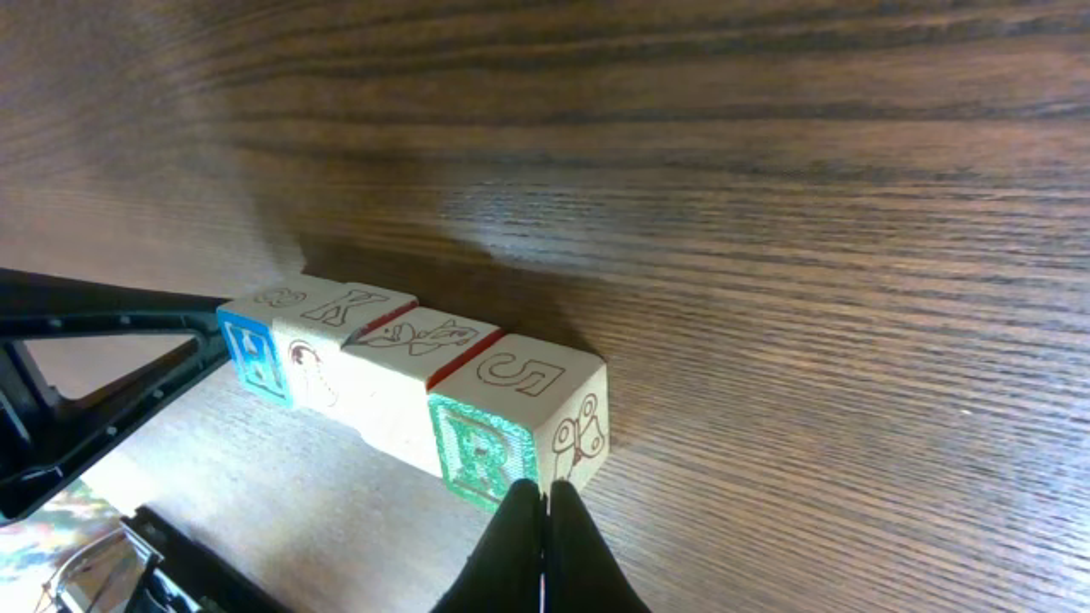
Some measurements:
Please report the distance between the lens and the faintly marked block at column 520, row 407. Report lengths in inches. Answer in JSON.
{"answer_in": 4}

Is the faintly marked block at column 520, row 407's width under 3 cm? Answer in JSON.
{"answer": false}

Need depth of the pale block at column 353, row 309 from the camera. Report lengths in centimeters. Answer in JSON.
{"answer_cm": 15}

